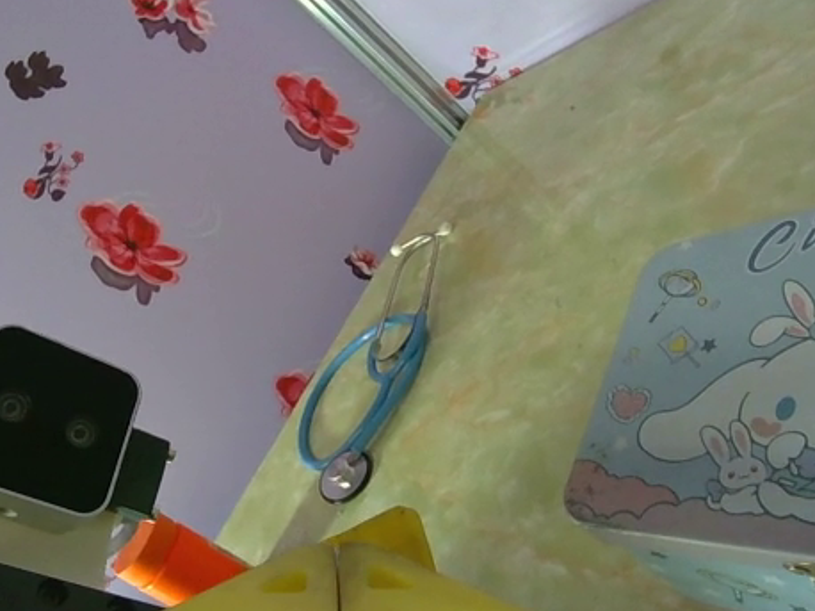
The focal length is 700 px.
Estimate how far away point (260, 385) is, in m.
0.772
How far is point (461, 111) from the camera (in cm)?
89.0
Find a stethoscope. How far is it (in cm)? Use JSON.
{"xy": [365, 398], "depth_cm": 59.4}
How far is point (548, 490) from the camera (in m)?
0.366
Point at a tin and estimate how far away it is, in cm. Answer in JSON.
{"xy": [748, 398], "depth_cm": 22.0}
